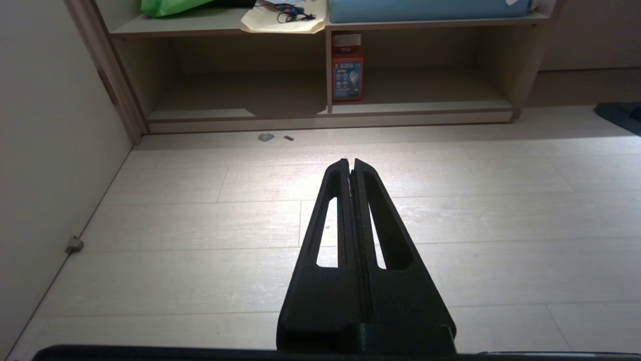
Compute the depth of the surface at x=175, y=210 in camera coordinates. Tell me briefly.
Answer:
Depth: 41.5 inches.
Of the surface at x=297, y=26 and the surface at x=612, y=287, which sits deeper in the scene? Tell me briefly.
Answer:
Looks like the surface at x=297, y=26.
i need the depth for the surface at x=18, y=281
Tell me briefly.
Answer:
About 31.0 inches.
